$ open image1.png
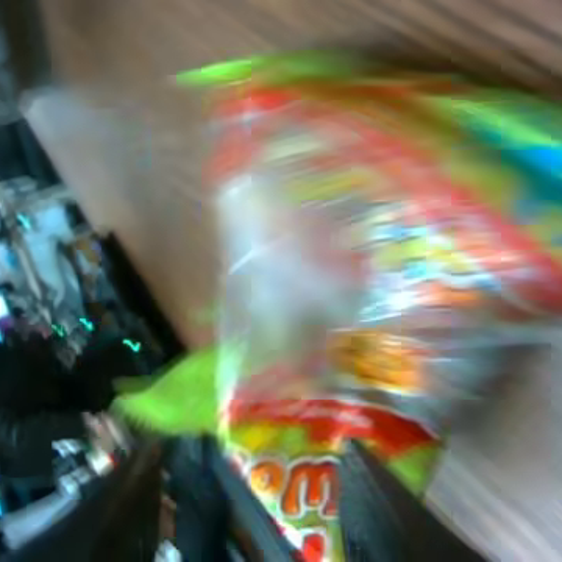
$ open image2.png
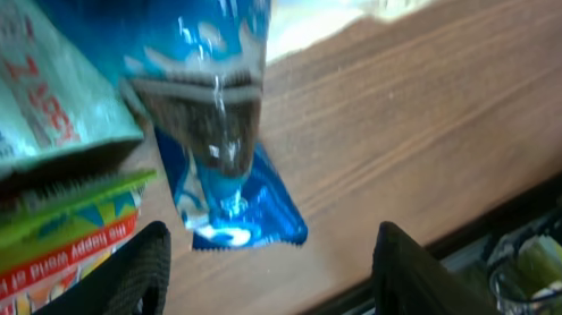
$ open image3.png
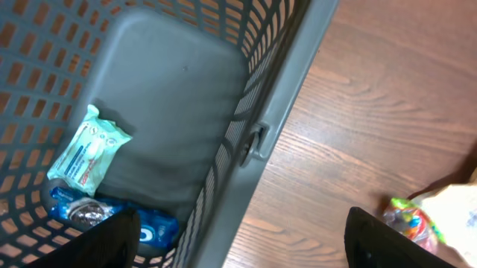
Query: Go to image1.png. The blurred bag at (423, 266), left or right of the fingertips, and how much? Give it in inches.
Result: 1.4 in to the right, more or less.
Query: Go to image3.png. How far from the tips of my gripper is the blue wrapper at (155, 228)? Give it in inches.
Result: Around 11.9 in to the blue wrapper at (155, 228).
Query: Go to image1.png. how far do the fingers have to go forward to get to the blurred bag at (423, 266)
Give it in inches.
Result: 0.9 in or so.
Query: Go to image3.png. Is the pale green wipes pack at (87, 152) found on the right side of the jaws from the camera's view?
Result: No
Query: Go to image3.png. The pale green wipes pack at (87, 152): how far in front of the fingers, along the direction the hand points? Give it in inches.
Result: Roughly 9.0 in.
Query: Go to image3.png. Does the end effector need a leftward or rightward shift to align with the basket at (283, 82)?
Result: Confirmed: right.
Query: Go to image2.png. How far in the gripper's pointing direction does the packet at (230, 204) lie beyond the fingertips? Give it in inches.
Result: 1.5 in in the pointing direction.
